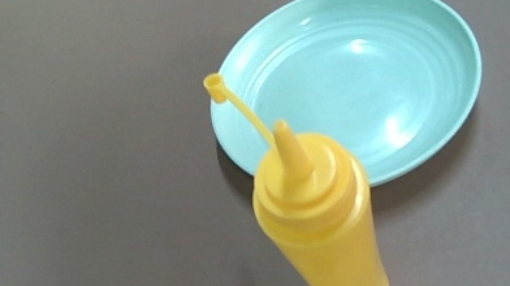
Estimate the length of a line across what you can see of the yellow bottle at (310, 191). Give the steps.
Real size ≈ 4.5 cm
Edge pixels: (255, 213), (364, 170)
Size in pixels = √((364 - 255)² + (213 - 170)²) = 117 px
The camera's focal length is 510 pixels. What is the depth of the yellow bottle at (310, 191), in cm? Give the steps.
Depth = focal length × real size / size in pixels = 510 × 4.5 / 117 = 19.6 cm
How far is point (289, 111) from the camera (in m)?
0.392
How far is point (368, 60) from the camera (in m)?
0.394
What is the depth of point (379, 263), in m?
0.261
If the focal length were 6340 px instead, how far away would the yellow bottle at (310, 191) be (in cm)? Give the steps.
Depth = focal length × real size / size in pixels = 6340 × 4.5 / 117 = 243.8 cm
